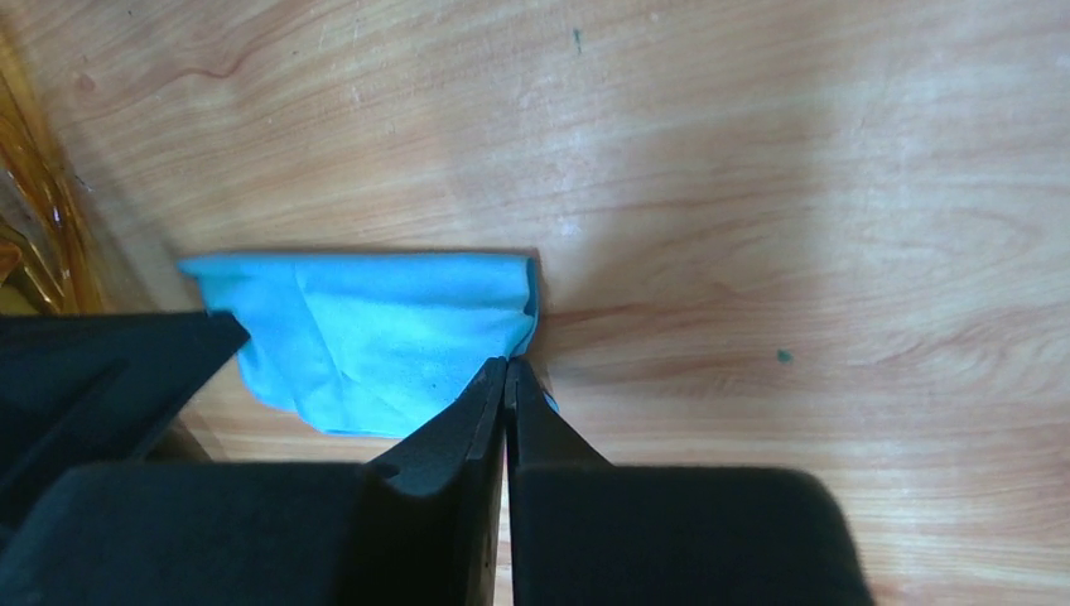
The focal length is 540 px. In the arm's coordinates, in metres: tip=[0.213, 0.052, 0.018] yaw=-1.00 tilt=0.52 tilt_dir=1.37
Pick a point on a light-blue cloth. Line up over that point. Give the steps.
Light-blue cloth: pixel (376, 328)
Going straight down, the gripper lands at: (517, 359)
Gap right in the picture: about -0.043 m
Gap up in the picture: about 0.003 m
Picture right, in the arm's axes = (cos(yaw), sin(yaw)) = (cos(-1.00), sin(-1.00)) = (0.540, -0.841)
Picture up, in the arm's axes = (-sin(yaw), cos(yaw)) = (0.841, 0.540)
Move = gap right * picture right + gap up * picture up = -0.043 * (0.540, -0.841) + 0.003 * (0.841, 0.540) = (-0.021, 0.038) m
Goal = tip + move = (0.213, 0.052) + (-0.021, 0.038) = (0.192, 0.090) m
Distance to move = sqrt((-0.021)^2 + 0.038^2) = 0.043 m
Lined up before moving (within 0.02 m)? 0.043 >= 0.02, so no
